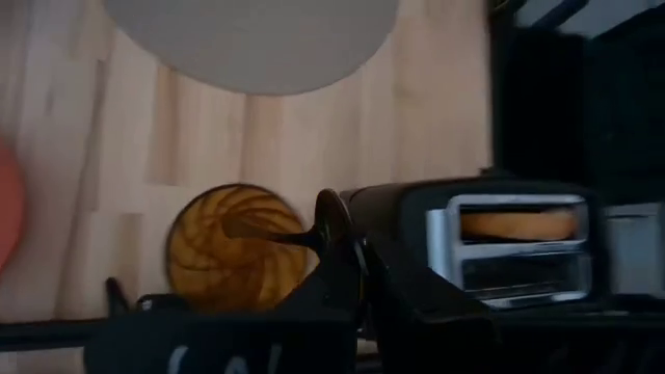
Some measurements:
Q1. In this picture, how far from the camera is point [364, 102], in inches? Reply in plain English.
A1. Point [364, 102] sits 16.6 inches from the camera.

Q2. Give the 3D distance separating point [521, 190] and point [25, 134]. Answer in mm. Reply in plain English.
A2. Between point [521, 190] and point [25, 134], the distance is 449 millimetres.

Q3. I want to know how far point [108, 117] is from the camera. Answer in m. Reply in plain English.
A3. Relative to the camera, point [108, 117] sits at a depth of 0.332 metres.

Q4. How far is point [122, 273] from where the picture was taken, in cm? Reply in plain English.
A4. The distance from the camera to point [122, 273] is 32.7 centimetres.

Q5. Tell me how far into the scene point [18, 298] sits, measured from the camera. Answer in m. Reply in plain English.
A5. Point [18, 298] has a depth from the camera of 0.301 metres.

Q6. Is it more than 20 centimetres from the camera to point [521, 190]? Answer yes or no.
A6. yes

